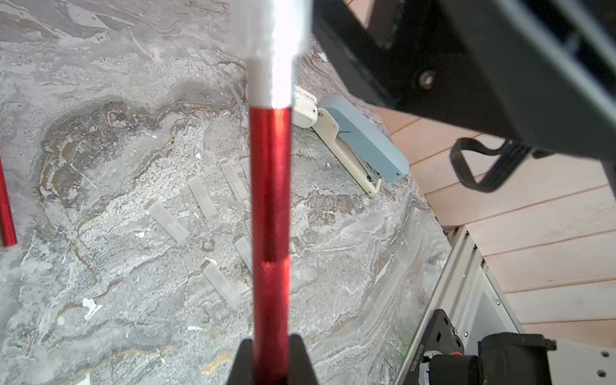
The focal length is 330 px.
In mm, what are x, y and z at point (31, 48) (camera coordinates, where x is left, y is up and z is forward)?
(229, 112, 243)

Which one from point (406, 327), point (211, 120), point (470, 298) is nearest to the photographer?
point (211, 120)

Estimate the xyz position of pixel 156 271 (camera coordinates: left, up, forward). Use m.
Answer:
(0.126, -0.060, 0.268)

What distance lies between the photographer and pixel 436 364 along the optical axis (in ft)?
1.445

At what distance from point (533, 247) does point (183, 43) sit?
0.650 meters

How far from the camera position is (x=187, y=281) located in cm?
28.4

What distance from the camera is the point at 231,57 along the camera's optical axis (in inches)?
15.48

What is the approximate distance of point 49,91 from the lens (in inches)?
9.62

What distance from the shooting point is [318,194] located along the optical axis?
1.408 feet

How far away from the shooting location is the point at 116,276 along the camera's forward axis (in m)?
0.247

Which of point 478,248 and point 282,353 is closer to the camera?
point 282,353

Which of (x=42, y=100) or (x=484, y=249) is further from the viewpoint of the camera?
(x=484, y=249)

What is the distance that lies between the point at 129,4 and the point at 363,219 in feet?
1.236

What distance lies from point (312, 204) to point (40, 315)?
283mm

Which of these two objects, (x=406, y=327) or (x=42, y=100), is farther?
(x=406, y=327)

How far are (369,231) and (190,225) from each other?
0.263 m

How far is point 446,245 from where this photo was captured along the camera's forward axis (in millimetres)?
611

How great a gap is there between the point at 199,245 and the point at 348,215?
21.8 cm

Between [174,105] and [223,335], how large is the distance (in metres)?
0.211

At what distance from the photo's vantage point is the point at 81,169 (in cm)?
24.7

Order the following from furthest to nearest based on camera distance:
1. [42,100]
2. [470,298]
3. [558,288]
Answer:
1. [558,288]
2. [470,298]
3. [42,100]

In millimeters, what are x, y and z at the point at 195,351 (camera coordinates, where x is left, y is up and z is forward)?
(93, -120, 274)

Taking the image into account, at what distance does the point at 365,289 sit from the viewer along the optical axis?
0.436 meters
